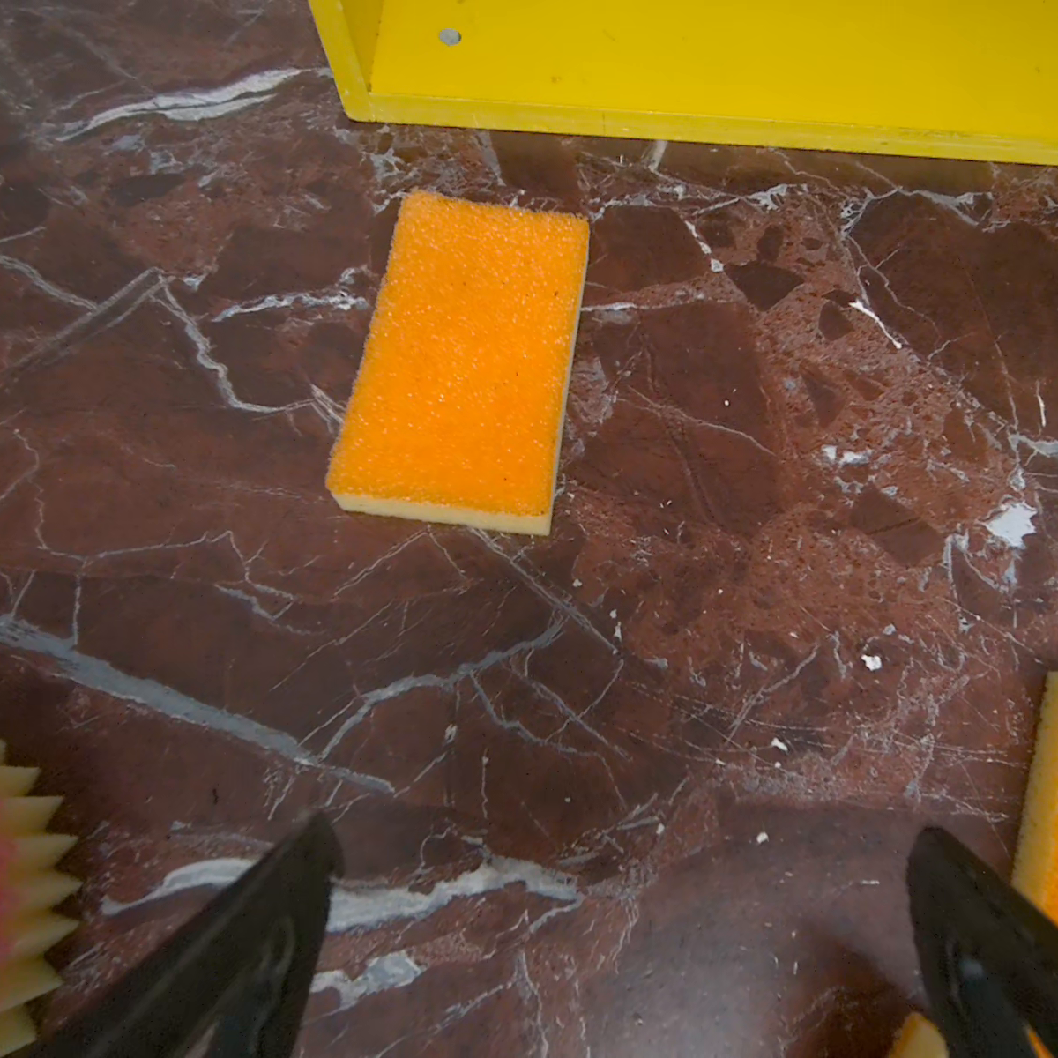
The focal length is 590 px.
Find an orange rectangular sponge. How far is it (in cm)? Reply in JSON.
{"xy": [446, 450], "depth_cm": 18.9}
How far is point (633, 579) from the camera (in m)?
0.201
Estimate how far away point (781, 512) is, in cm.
21.4
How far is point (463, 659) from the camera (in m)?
0.187
